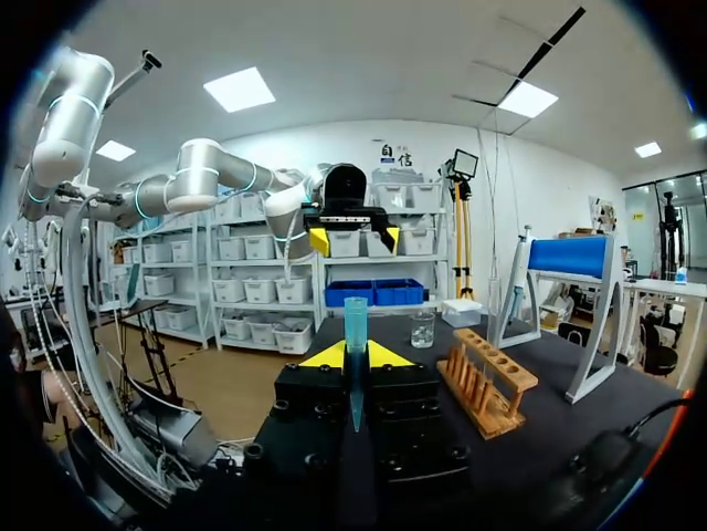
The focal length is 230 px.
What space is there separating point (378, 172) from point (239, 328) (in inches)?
89.18

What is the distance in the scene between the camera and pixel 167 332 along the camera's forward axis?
2074mm

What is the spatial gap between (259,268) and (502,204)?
10.112 feet

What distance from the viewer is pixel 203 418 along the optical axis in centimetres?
66.4

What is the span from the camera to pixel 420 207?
2000 millimetres

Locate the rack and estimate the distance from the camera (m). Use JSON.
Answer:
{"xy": [487, 382], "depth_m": 0.243}

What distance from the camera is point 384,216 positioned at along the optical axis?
0.37m

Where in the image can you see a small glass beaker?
(422, 329)

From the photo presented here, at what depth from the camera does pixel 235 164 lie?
0.57 meters

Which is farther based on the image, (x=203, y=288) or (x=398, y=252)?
(x=203, y=288)

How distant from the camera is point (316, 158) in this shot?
2532 millimetres

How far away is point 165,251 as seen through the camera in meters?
2.25

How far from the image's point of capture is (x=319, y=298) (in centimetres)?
204.5

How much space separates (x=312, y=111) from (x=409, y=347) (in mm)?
2655

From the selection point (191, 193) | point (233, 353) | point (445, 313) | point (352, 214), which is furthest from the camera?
point (233, 353)

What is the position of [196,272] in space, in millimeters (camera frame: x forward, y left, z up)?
(2025, 1707, -149)

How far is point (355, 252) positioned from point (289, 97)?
1.78 meters

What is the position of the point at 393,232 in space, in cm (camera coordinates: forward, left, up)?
(33.4, -5.2, 3.7)

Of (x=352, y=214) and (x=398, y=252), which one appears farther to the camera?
(x=398, y=252)
